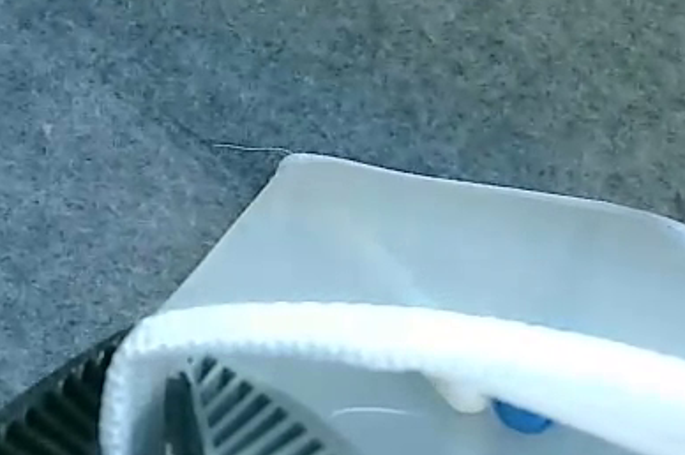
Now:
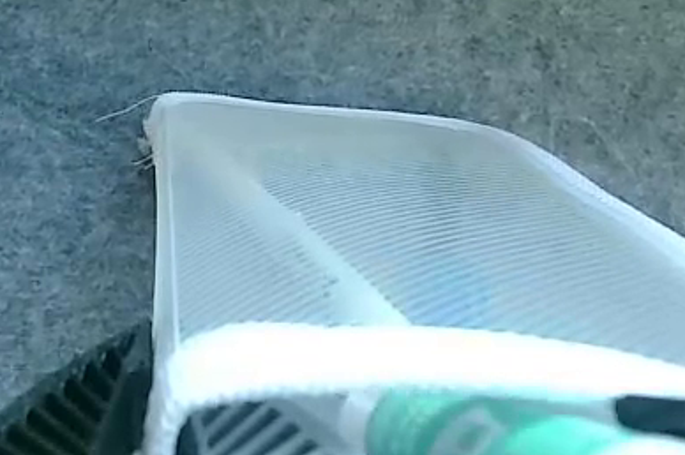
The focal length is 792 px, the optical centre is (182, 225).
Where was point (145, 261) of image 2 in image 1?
hidden
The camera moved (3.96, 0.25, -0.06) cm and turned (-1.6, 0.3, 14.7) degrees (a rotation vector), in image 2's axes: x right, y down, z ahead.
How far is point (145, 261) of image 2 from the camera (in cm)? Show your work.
In image 1: hidden, so can't triangulate
Estimated depth: about 26.7 cm
